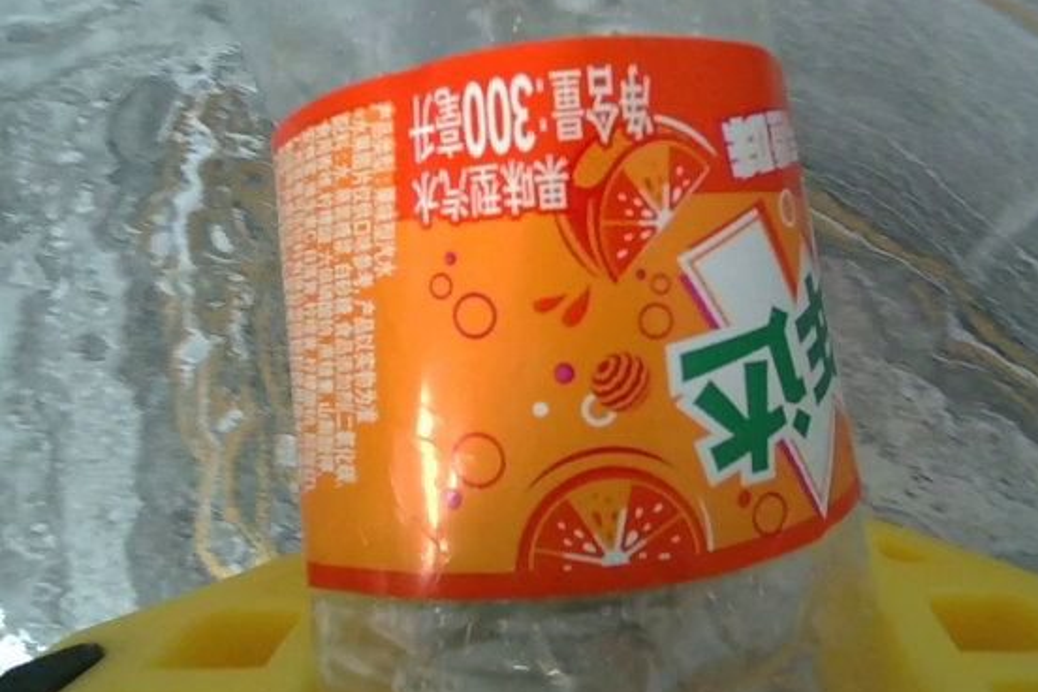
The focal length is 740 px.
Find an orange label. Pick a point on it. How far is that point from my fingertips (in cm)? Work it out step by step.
Where the fingertips would meet: pixel (612, 561), depth ~ 9.3 cm
Orange label: pixel (566, 386), depth ~ 5.7 cm
Forward = object depth - fingertip depth = 5.7 - 9.3 = -3.6 cm
Right of the fingertips ~ -0.4 cm
Down from the fingertips ~ -2.7 cm
Distance = sqrt(forward**2 + right**2 + down**2) = sqrt((-3.6)**2 + (-0.4)**2 + (-2.7)**2) = 4.5 cm
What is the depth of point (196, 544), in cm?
10.9
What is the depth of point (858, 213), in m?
0.11
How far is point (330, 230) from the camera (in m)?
0.07
